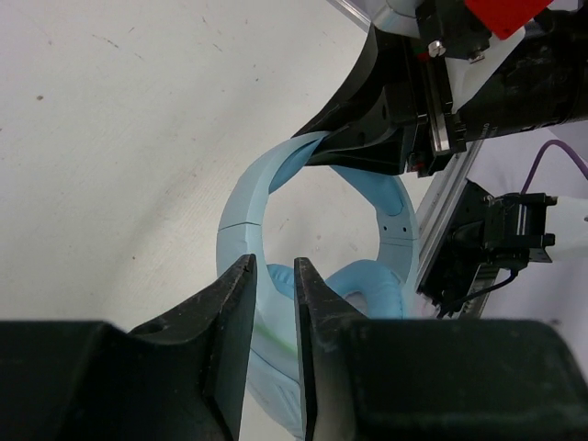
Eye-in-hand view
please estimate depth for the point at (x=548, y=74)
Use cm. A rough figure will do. 18 centimetres.
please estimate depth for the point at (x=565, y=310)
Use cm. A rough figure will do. 58 centimetres.
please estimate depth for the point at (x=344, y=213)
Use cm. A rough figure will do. 50 centimetres.
